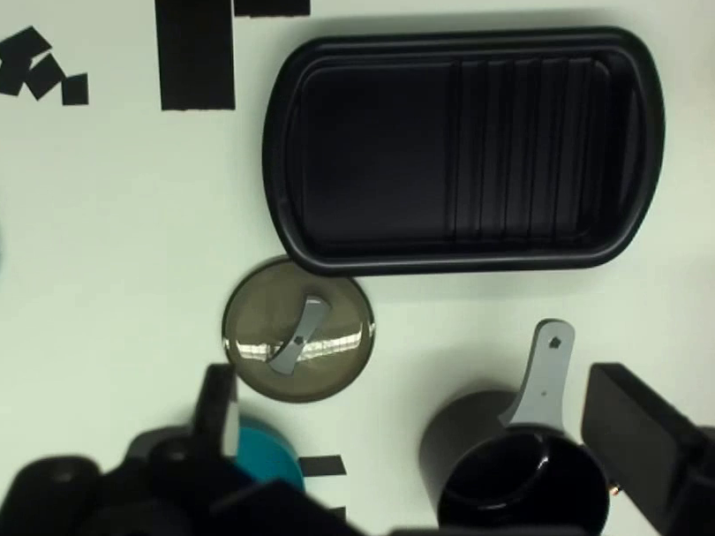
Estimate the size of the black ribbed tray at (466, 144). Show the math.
Actual span ≈ 25.5 cm
Opposite edges: (263, 159), (662, 144)
Span in pixels = √((662 - 263)² + (159 - 144)²) = 399 px
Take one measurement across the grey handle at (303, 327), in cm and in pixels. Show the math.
Actual span ≈ 6.6 cm
Opposite edges: (277, 371), (321, 298)
Span in pixels = √((321 - 277)² + (371 - 298)²) = 85 px
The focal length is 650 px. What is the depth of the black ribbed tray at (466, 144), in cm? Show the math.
Distance from the camera = focal length · actual span / span in pixels = 650 · 25.5 / 399 = 41.5 cm
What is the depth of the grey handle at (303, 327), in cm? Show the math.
Distance from the camera = focal length · actual span / span in pixels = 650 · 6.6 / 85 = 50.5 cm
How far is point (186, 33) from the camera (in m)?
0.421
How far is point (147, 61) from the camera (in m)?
0.427
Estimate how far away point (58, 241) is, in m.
0.463
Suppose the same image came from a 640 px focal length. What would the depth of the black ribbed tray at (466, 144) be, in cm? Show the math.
Distance from the camera = focal length · actual span / span in pixels = 640 · 25.5 / 399 = 40.9 cm
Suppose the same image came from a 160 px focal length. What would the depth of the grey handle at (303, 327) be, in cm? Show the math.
Distance from the camera = focal length · actual span / span in pixels = 160 · 6.6 / 85 = 12.4 cm
